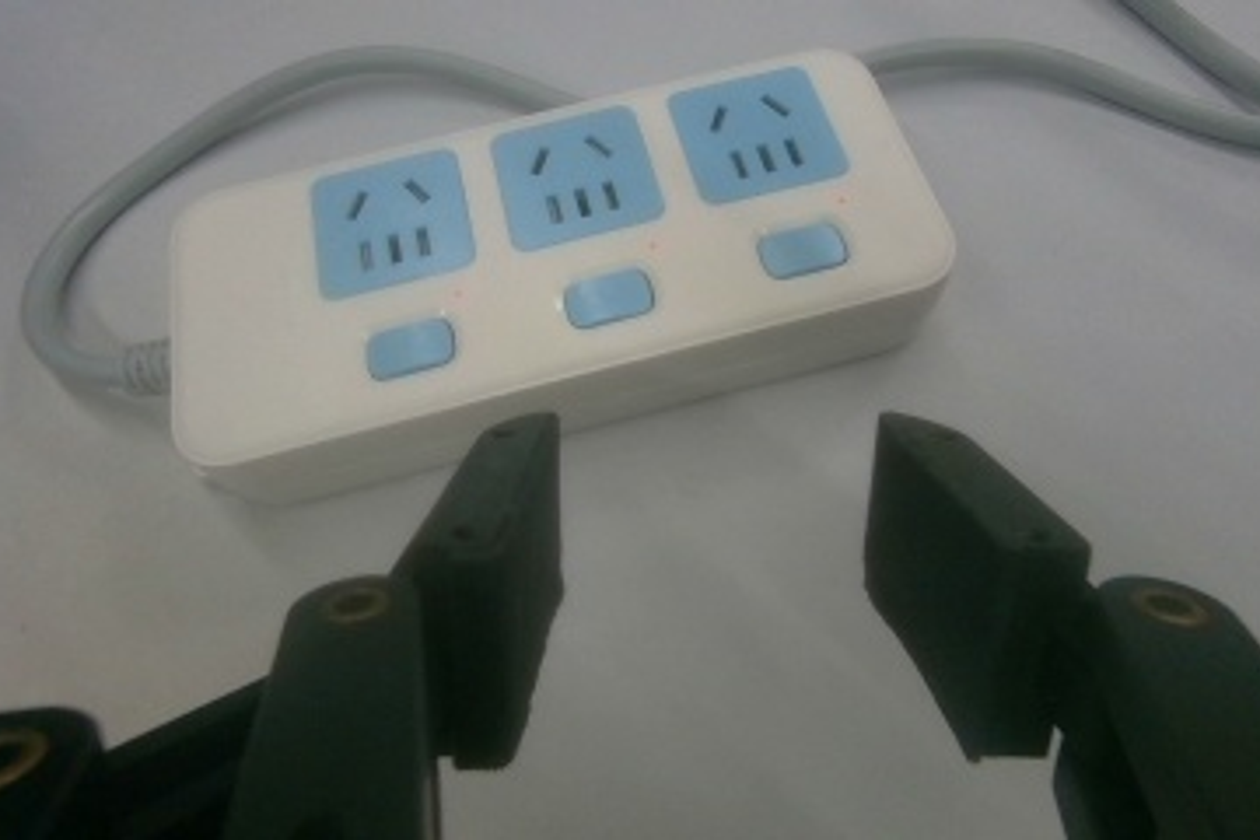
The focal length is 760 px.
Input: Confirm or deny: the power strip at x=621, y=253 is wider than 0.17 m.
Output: No.
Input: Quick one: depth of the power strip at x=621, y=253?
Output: About 0.159 m.
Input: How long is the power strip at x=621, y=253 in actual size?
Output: My estimate is 0.163 m.
